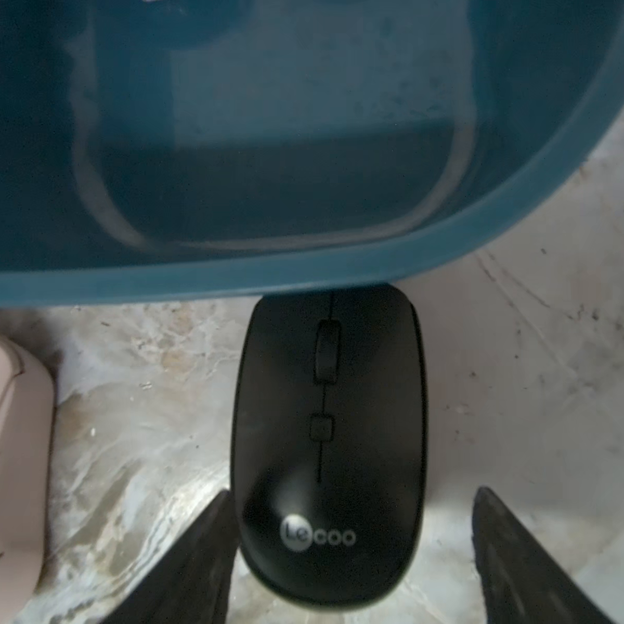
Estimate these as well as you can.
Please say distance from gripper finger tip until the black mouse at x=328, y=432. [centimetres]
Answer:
It measures 2.1 cm.
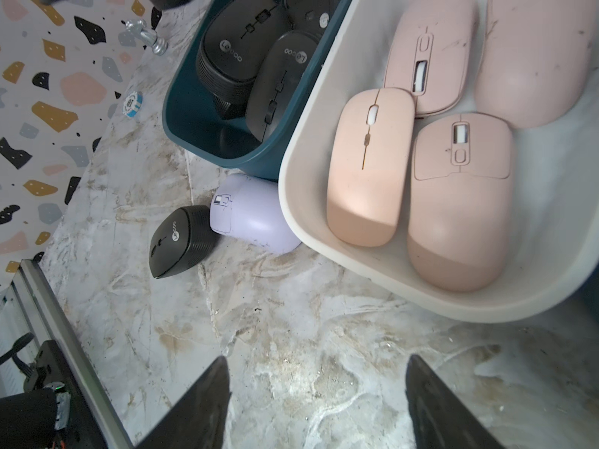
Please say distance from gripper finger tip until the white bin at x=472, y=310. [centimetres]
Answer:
It measures 6.9 cm.
